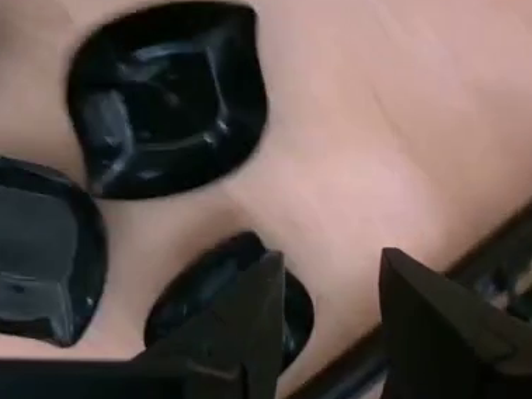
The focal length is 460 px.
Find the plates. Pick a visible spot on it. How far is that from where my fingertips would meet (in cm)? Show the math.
Where the fingertips would meet: pixel (329, 265), depth ≈ 10.9 cm
Plates: pixel (164, 96), depth ≈ 18.9 cm
Forward = object depth − fingertip depth = 18.9 − 10.9 = 8.0 cm
Right of the fingertips ≈ -6.1 cm
Down from the fingertips ≈ -5.7 cm
Distance = √(forward² + right² + down²) = √(8.0² + (-6.1)² + (-5.7)²) = 11.6 cm
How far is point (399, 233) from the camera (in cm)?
26.0
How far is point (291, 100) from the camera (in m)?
0.230
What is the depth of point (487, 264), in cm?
26.1
